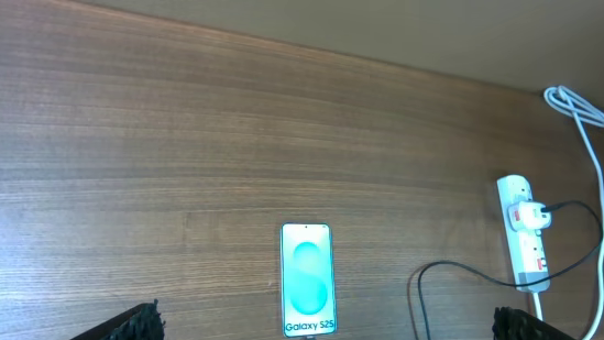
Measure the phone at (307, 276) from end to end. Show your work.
Physical span ≈ 14.2 cm
Edges: (306, 225), (309, 335)
Apparent span = sqrt((309 - 306)^2 + (335 - 225)^2) = 110 px
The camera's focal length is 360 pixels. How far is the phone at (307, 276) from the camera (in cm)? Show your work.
Distance = focal length * physical span / apparent span = 360 * 14.2 / 110 = 46.5 cm
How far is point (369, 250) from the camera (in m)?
0.525
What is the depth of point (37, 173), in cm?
39.8
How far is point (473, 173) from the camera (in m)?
0.649
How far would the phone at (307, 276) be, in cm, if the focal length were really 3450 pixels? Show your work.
Distance = focal length * physical span / apparent span = 3450 * 14.2 / 110 = 445.4 cm
